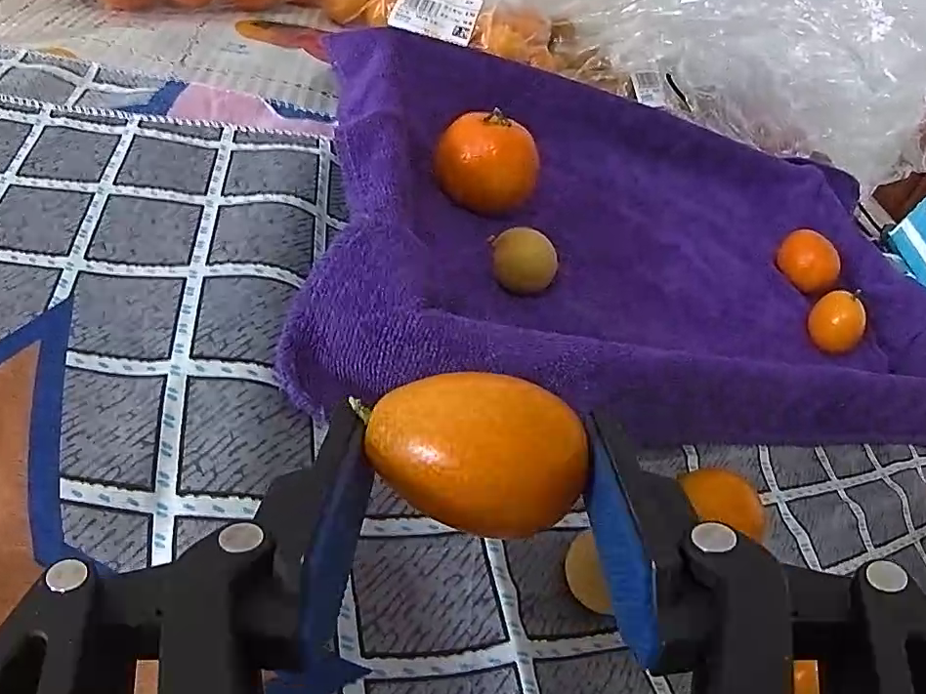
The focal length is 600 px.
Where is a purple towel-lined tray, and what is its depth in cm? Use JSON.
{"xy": [643, 375], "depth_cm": 16.9}
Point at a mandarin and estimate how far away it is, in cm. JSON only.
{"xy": [486, 162], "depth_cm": 23.0}
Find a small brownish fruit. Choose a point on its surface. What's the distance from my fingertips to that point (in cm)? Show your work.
Where the fingertips would meet: pixel (474, 427), depth ≈ 13.1 cm
Small brownish fruit: pixel (526, 260), depth ≈ 21.0 cm
Ahead = object depth - fingertip depth = 21.0 - 13.1 = 7.9 cm
Right of the fingertips ≈ 1.8 cm
Down from the fingertips ≈ -3.9 cm
Distance = √(ahead² + right² + down²) = √(7.9² + 1.8² + (-3.9)²) = 9.0 cm
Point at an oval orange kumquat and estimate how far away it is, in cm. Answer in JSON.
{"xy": [482, 453], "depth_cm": 9.8}
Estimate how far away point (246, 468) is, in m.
0.132
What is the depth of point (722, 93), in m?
0.395
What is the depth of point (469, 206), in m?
0.242
